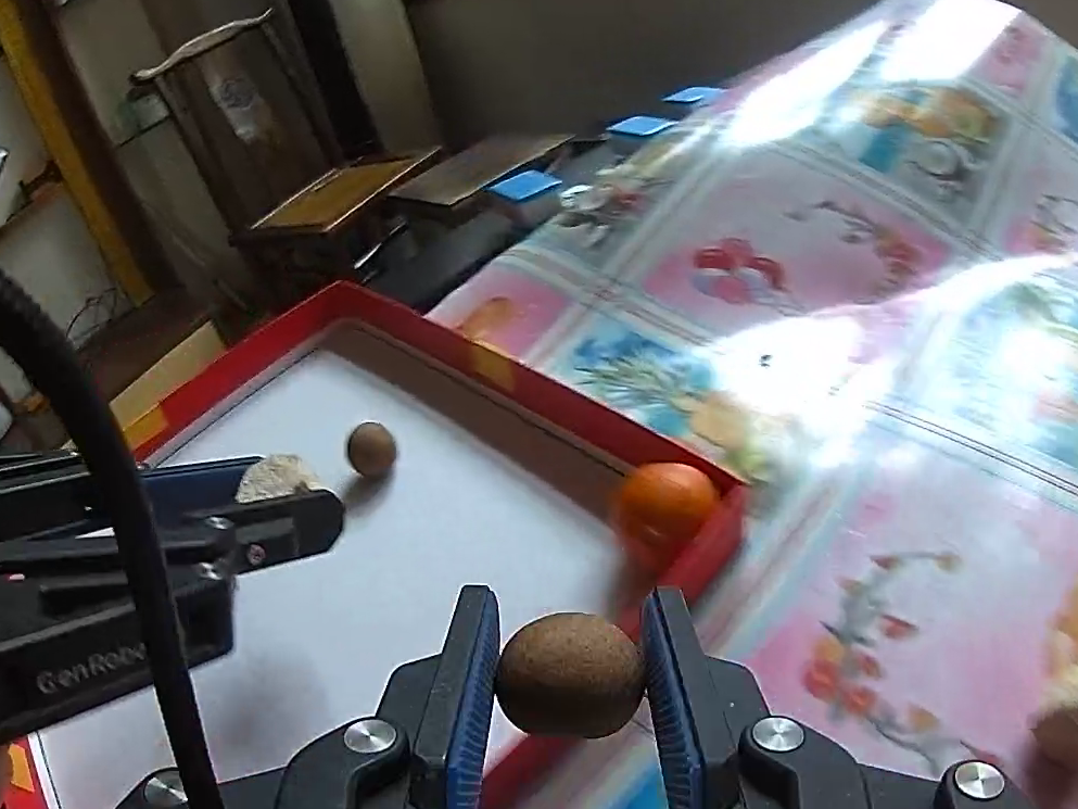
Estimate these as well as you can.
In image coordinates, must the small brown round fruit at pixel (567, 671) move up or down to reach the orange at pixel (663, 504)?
Up.
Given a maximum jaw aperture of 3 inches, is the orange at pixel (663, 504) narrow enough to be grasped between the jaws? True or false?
True.
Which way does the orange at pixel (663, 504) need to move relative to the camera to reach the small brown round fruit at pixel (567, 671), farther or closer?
Closer.
